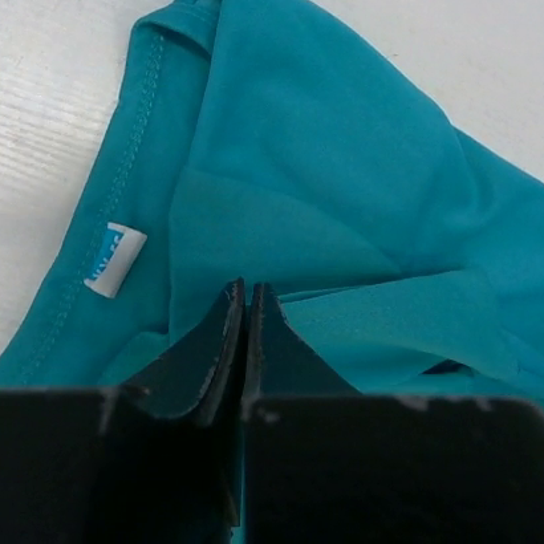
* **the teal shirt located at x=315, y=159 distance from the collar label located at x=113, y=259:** 82 millimetres
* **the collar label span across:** 12 millimetres
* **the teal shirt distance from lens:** 197 millimetres
